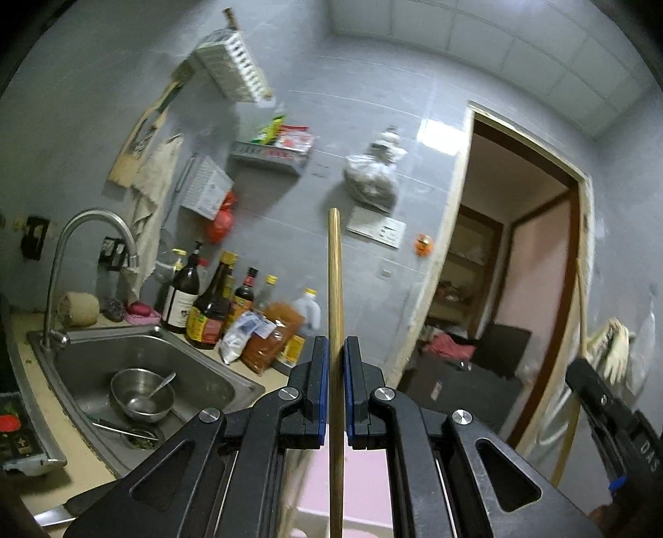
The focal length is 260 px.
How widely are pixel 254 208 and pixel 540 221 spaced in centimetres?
183.2

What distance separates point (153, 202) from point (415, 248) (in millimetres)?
751

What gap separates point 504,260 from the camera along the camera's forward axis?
1793 millimetres

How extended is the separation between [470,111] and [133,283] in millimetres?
1335

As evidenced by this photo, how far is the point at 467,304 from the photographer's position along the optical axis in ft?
6.430

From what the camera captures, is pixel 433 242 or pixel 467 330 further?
pixel 467 330

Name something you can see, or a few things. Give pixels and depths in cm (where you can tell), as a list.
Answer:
- wooden chopstick (335,281): 14.3 cm
- faucet (52,283)
- white wall rack (231,66)
- steel sink (199,363): 52.7 cm

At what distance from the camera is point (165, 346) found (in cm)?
53.2

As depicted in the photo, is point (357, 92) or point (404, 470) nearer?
point (404, 470)

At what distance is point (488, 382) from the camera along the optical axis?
1.042m

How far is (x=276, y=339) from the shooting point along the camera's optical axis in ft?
2.129

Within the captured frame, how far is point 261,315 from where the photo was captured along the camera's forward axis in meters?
0.699

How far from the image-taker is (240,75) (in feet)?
1.534

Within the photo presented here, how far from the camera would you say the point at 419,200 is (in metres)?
0.780

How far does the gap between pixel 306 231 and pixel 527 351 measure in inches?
51.94

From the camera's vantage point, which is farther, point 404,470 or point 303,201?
point 303,201

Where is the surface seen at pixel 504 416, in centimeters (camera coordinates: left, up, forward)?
(-94.0, -75.0, 100.3)

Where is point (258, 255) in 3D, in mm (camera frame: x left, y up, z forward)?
(246, 79, 815)
